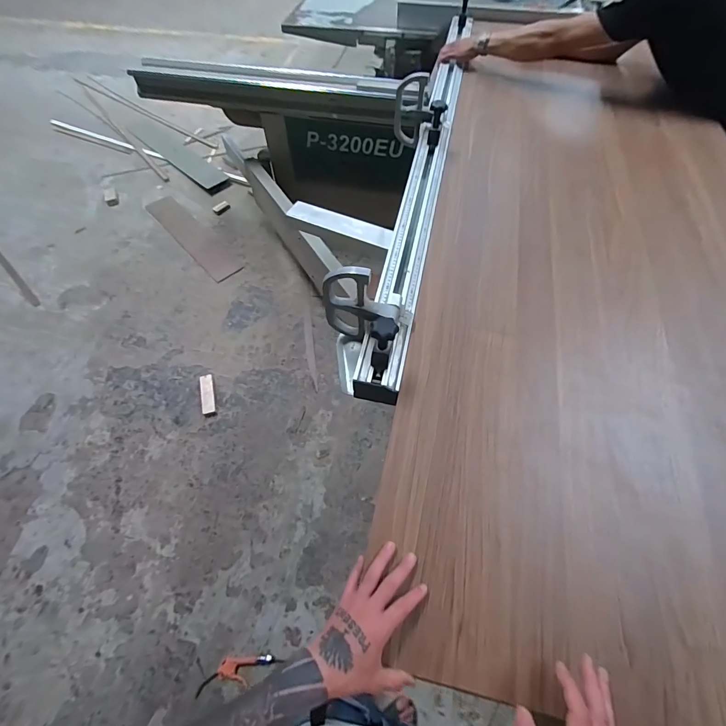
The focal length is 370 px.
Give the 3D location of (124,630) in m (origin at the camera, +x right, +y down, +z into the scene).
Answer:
(-0.746, 0.839, 1.150)

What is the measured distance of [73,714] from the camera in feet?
3.396

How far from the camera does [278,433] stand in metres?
1.525

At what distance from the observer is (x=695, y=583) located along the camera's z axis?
1.647 feet

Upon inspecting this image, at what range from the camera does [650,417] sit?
0.628 metres

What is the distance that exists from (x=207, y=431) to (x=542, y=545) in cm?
136.0

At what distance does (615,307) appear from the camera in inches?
28.90

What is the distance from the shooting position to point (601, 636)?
475 mm

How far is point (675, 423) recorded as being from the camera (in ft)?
2.036

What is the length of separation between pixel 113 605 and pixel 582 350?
5.151ft

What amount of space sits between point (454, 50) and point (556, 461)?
138.6 cm

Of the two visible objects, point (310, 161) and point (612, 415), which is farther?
point (310, 161)

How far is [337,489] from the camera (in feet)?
4.649

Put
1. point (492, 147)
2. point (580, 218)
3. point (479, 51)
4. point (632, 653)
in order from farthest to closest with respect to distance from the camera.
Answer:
point (479, 51) → point (492, 147) → point (580, 218) → point (632, 653)

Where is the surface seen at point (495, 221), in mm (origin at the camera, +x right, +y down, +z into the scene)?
(315, -338, 874)

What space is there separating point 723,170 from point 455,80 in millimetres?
811

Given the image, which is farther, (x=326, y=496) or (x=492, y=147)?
(x=326, y=496)

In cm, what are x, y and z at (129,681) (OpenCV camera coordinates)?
(-69.4, 94.7, 109.3)

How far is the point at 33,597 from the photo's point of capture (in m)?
1.202

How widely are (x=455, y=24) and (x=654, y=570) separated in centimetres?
180.0

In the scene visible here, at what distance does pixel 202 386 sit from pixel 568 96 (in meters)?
1.744

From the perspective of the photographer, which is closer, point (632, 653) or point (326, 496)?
point (632, 653)

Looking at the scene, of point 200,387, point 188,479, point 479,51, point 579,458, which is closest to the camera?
point 579,458
